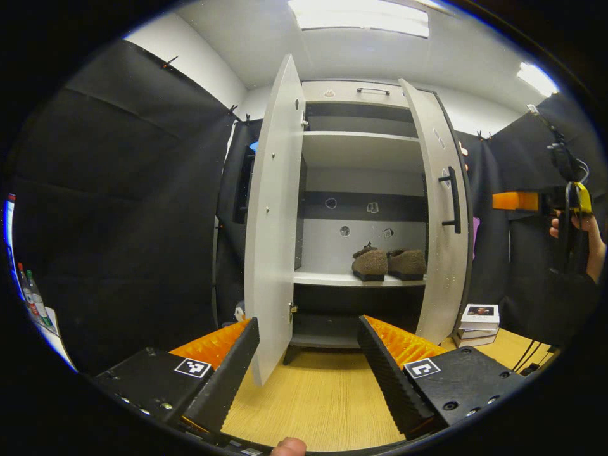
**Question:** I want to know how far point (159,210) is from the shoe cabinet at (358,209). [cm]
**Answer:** ~84.0 cm

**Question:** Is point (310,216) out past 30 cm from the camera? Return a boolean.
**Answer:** True

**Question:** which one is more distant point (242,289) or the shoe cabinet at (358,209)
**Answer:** Point (242,289)

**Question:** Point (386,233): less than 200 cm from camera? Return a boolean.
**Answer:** True

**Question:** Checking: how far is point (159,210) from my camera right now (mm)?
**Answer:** ~722 mm

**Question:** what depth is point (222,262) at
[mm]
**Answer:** ~1080 mm

